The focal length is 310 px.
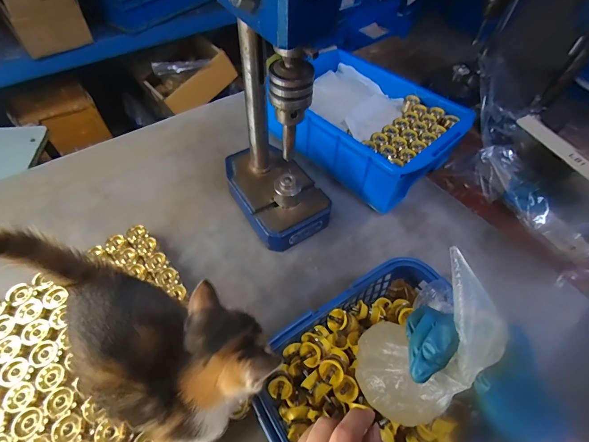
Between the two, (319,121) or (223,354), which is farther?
(319,121)

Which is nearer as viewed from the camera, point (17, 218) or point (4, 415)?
point (4, 415)

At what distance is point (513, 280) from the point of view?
19.50 inches

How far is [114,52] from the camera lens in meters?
1.016

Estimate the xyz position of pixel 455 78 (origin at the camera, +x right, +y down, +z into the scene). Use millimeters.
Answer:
(398, -351, 764)

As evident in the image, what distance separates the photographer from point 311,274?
18.93 inches

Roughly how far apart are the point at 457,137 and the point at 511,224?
0.181 meters

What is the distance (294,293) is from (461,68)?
2.261 feet

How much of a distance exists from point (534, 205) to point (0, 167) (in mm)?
1165

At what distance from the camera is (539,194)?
0.515m

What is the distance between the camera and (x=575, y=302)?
467 mm

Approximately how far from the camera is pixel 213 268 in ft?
1.579

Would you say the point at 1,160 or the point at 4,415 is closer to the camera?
the point at 4,415

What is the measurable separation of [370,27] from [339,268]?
5.304 feet

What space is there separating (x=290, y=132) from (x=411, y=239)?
0.276 meters

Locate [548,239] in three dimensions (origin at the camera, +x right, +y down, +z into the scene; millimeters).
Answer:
(417, 31, 508)

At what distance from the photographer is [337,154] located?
546mm

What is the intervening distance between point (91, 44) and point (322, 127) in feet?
2.868

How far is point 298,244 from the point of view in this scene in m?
0.505

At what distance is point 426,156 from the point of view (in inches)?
19.32

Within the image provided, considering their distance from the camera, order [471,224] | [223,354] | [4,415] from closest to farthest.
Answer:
[223,354]
[4,415]
[471,224]

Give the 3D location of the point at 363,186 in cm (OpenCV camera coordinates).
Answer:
(12.0, -6.0, 54.1)

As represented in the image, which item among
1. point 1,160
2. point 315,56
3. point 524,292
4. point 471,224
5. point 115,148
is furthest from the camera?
point 1,160
